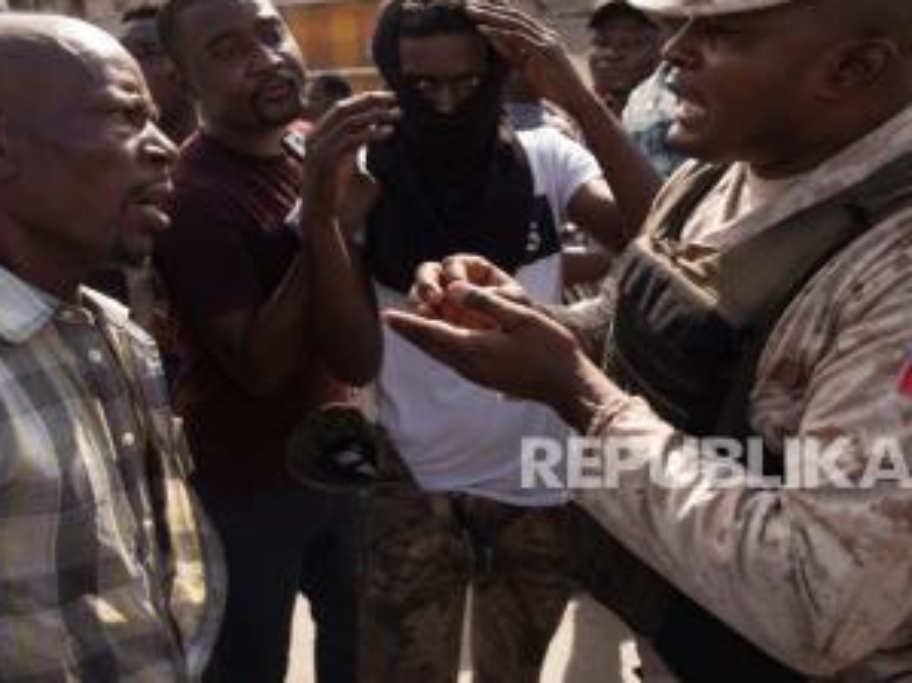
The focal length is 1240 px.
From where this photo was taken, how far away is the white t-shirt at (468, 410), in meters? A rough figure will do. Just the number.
1.6
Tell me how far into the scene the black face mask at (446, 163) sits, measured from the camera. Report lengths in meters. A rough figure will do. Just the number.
1.6
